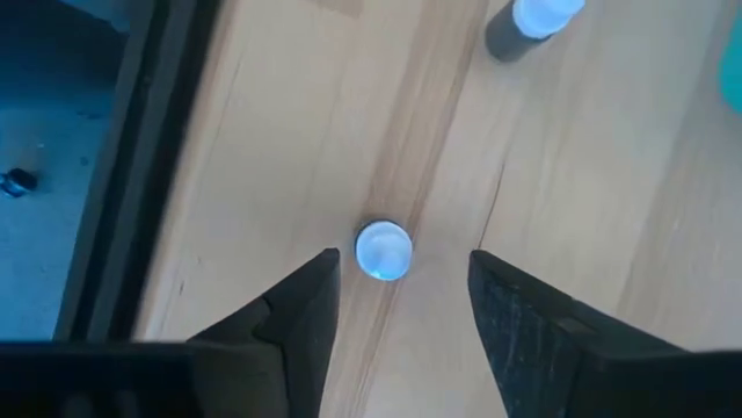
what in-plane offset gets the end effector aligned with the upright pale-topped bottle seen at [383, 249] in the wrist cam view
Left by 0.007 m; up by 0.010 m.
